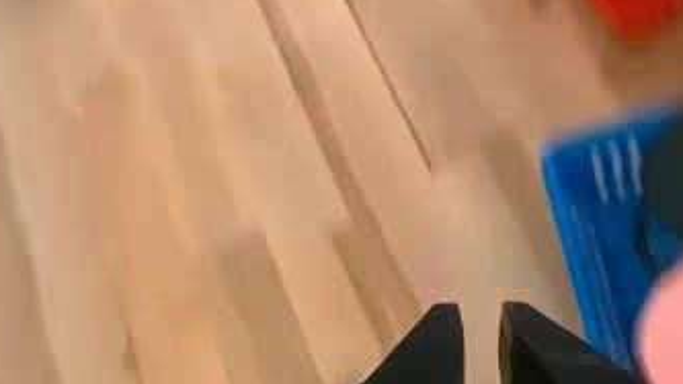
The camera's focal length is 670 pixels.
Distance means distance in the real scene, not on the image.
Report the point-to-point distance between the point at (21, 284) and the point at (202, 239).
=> approx. 0.117 meters
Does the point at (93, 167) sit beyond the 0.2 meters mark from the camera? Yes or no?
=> yes
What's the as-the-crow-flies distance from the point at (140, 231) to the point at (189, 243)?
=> approx. 0.033 meters
